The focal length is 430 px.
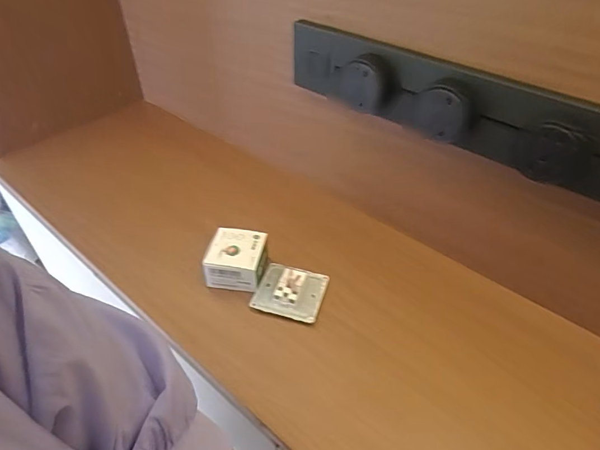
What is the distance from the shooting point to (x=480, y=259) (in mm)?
569

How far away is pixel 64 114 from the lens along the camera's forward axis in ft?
2.783

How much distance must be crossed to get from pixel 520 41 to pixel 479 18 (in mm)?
45

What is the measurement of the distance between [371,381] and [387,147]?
0.973 ft

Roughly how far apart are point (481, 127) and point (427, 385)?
284 mm

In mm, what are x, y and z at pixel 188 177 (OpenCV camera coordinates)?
(-193, -83, 735)

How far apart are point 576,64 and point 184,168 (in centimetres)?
58.6

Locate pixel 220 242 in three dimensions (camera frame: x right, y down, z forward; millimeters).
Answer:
(-103, 23, 555)

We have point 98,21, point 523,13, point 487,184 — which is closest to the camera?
point 523,13

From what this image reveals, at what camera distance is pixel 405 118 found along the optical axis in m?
0.511

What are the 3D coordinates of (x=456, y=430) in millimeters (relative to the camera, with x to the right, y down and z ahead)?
(159, 208, 430)

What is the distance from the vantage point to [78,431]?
0.245m

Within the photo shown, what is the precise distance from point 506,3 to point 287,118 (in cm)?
35.3

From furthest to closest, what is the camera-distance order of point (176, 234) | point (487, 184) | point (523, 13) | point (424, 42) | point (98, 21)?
point (98, 21) > point (176, 234) > point (487, 184) > point (424, 42) > point (523, 13)

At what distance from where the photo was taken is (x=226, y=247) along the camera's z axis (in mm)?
545

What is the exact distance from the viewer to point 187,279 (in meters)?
0.568

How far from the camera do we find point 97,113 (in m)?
0.871

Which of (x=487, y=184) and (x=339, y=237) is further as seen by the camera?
(x=339, y=237)

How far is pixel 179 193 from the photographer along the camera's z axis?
2.307ft

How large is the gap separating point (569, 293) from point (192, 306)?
0.458 metres

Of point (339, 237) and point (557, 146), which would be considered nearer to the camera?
point (557, 146)

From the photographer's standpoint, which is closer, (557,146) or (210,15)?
(557,146)

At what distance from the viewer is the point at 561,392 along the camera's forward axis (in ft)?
1.499
